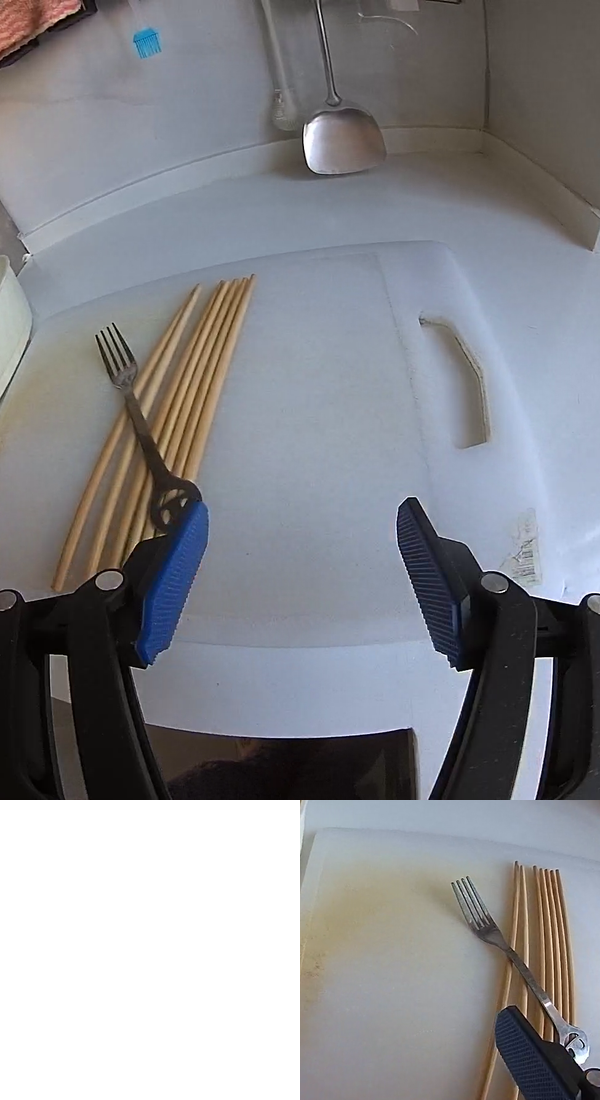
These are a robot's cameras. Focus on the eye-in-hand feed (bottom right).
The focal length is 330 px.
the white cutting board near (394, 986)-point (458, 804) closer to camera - The white cutting board near (394, 986)
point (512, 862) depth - 0.318 m
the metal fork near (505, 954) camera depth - 0.258 m
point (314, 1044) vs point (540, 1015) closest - Point (314, 1044)
